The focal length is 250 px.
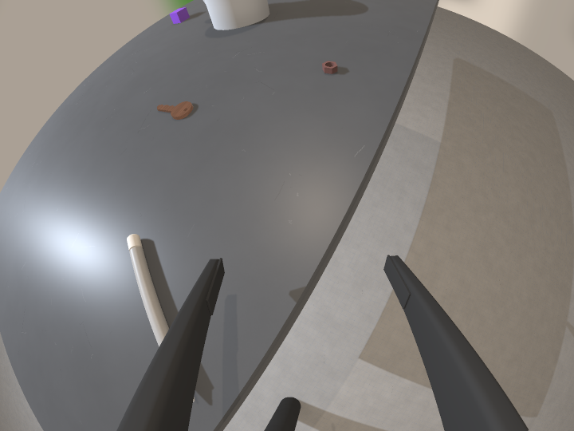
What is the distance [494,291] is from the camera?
87.8cm

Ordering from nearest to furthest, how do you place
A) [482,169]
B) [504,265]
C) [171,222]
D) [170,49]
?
[171,222] → [170,49] → [504,265] → [482,169]

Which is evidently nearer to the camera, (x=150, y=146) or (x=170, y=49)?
(x=150, y=146)

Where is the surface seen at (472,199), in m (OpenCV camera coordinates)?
(1.017, -0.090, 1.095)

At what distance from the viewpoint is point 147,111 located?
0.716 feet

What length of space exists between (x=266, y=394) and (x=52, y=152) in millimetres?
1082

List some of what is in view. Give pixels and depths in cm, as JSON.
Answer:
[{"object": "key", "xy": [177, 110], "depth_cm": 20.2}, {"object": "cube", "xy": [179, 15], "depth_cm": 33.7}, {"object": "pen", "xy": [147, 289], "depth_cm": 12.7}, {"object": "nut", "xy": [329, 69], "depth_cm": 19.7}]

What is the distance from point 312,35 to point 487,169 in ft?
4.944

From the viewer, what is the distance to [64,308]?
0.447ft

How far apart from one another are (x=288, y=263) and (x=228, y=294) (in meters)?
0.038

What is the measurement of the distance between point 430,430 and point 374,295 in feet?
2.395

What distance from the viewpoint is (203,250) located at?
14.3 centimetres

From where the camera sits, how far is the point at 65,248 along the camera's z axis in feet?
0.527

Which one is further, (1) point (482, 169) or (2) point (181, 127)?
(1) point (482, 169)

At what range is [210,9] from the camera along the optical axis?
257 mm

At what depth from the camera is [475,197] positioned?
3.594ft

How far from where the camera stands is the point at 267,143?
17.2cm

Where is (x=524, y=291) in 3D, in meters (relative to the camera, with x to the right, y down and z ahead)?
(1.255, 0.401, 0.832)
